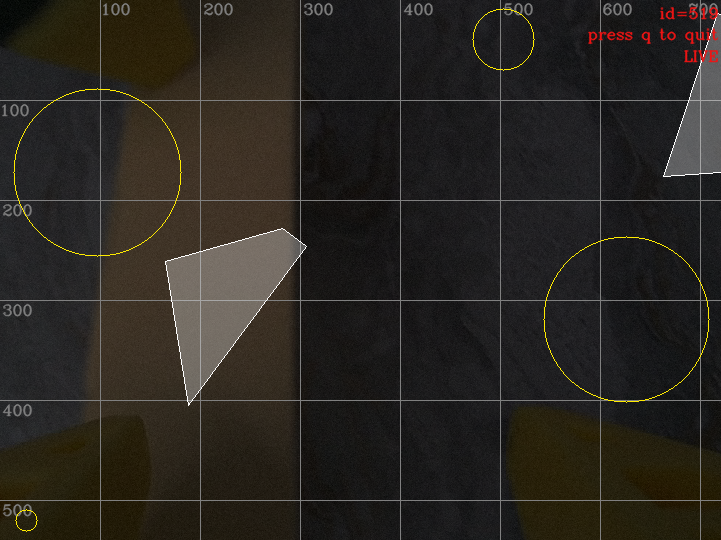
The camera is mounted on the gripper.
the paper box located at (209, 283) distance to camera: 12 cm
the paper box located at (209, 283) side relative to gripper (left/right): Left
